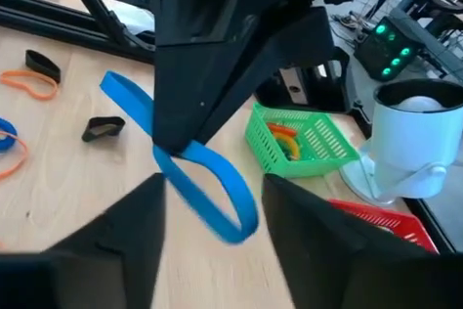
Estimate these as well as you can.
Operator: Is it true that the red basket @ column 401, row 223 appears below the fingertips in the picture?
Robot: yes
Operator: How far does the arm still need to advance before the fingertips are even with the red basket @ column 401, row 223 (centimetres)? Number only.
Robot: 26.1
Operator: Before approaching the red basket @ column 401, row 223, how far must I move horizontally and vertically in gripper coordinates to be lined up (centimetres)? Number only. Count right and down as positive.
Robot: (27.7, 20.8)
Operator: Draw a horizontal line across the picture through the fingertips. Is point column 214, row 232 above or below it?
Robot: below
